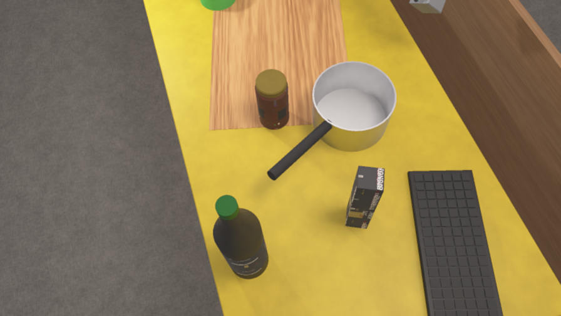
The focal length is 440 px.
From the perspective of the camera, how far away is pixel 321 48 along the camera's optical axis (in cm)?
107.7

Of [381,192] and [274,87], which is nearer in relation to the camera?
[381,192]

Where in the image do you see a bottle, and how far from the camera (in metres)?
(240, 238), 0.651 metres

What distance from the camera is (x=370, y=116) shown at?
3.223 ft

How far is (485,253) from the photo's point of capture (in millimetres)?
828

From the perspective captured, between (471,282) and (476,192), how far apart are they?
0.599 ft

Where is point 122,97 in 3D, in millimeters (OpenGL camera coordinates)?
(-689, 263, -1928)

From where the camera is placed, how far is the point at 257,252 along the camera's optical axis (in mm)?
714

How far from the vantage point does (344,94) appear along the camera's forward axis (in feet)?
3.315

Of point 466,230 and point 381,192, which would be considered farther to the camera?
point 466,230

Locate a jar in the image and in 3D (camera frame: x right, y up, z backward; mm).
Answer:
(272,99), at (-15, 115, -872)

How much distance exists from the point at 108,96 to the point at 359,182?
5.058ft

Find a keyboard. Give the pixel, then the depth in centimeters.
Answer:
(452,244), 83.8 centimeters

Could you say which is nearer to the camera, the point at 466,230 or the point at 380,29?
the point at 466,230

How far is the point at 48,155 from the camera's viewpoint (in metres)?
1.813

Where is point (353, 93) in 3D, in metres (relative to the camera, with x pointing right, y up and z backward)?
(0.167, 0.147, -1.011)

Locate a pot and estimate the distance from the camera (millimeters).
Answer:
[345,107], 995 millimeters

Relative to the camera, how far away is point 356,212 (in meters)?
0.801

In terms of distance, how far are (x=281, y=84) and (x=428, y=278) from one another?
45.7 cm

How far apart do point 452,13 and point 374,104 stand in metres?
0.420

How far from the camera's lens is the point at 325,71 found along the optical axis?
0.930 metres
